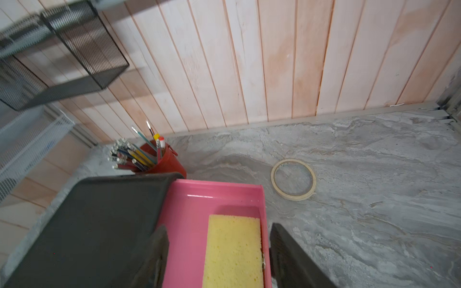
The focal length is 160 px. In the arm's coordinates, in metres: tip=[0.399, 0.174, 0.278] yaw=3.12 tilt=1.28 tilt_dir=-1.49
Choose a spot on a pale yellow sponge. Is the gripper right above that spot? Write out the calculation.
Pale yellow sponge: pixel (233, 269)
Where the gripper would land: (257, 274)
Error right in the image ≈ -0.027 m
Error up in the image ≈ 0.005 m
Image right, in the arm's axes = (cos(yaw), sin(yaw)) = (cos(3.12), sin(3.12)) = (-1.000, 0.022)
Image up, in the arm's axes = (-sin(yaw), cos(yaw)) = (-0.022, -1.000)
Move = error right × image right + error up × image up = -0.027 × (-1.000, 0.022) + 0.005 × (-0.022, -1.000) = (0.027, -0.006) m
Target = tip + move = (0.399, 0.174) + (0.027, -0.006) = (0.426, 0.168) m
Distance to move = √(0.027² + (-0.006)²) = 0.028 m
Lined up (within 0.02 m)? 0.028 ≥ 0.02, so no
